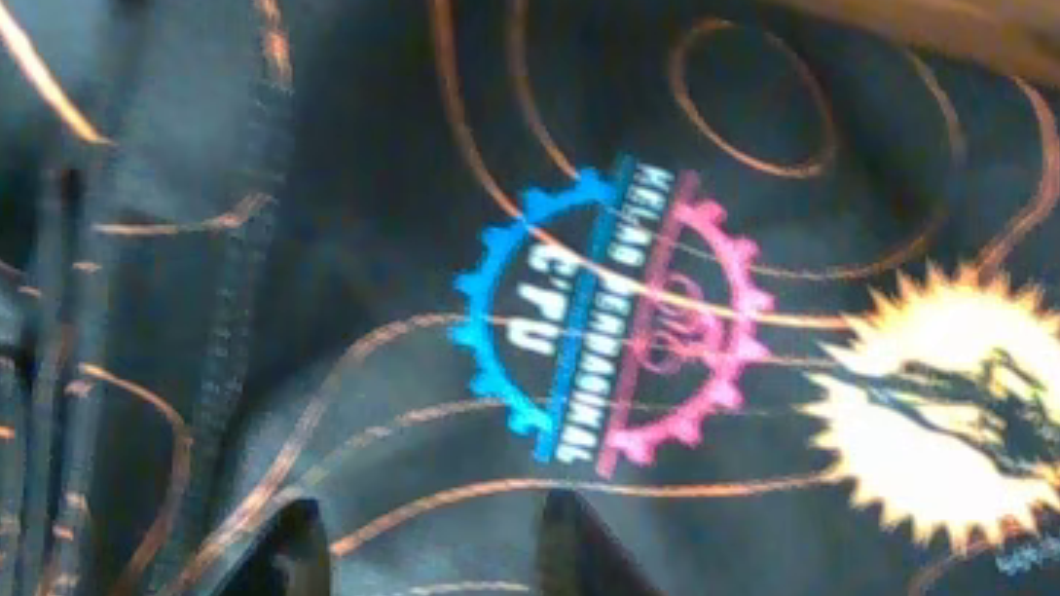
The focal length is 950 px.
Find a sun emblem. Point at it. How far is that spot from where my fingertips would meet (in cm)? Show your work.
Where the fingertips would meet: at (424, 571), depth ≈ 9.5 cm
Sun emblem: at (956, 413), depth ≈ 13.7 cm
Ahead = object depth - fingertip depth = 13.7 - 9.5 = 4.2 cm
Right of the fingertips ≈ 7.7 cm
Down from the fingertips ≈ -0.7 cm
Straight-line distance = √(ahead² + right² + down²) = √(4.2² + 7.7² + (-0.7)²) = 8.8 cm
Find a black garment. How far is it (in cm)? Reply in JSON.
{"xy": [80, 349], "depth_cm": 12.8}
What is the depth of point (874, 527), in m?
0.141
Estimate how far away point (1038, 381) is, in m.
0.135
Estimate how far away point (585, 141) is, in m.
0.126
